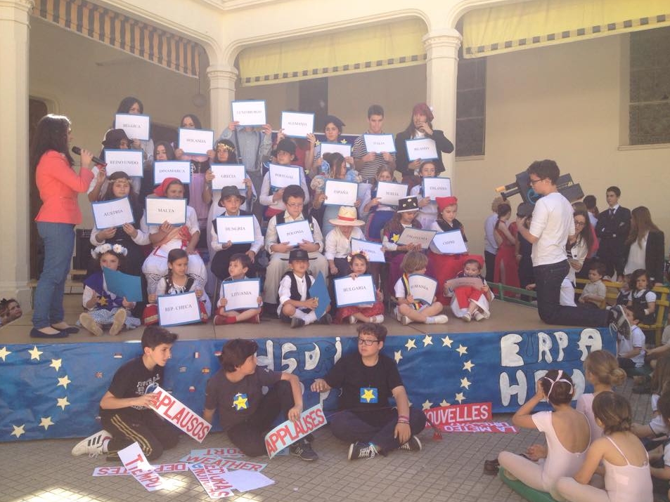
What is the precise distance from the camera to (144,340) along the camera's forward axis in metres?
4.26

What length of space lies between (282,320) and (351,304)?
60cm

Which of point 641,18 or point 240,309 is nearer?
point 240,309

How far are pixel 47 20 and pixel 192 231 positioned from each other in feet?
10.4

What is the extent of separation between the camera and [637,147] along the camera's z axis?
9389 mm

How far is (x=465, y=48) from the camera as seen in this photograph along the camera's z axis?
26.6ft

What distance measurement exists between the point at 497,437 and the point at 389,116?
755 centimetres

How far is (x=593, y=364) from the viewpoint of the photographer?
12.2 feet

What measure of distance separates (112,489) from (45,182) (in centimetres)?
231

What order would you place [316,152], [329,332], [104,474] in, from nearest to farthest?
[104,474]
[329,332]
[316,152]

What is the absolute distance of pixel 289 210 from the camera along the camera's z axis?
598 centimetres

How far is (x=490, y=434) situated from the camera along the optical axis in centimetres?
464

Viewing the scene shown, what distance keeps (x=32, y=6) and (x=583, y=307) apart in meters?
6.03

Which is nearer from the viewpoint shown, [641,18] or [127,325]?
[127,325]

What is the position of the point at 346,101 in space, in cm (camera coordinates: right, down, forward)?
(20, -262, 1160)

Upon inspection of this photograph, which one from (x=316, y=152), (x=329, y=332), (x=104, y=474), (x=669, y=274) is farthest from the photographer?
(x=669, y=274)

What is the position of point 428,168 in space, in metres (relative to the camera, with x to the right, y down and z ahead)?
(0.95, -0.83, 6.72)

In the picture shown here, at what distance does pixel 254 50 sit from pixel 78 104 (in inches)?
110

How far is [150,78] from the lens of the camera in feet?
36.6

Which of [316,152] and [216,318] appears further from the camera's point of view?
[316,152]

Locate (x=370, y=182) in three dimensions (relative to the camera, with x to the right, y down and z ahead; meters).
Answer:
(0.38, -0.72, 6.99)

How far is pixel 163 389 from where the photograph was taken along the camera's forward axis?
4.44 metres

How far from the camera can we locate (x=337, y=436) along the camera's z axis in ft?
14.2
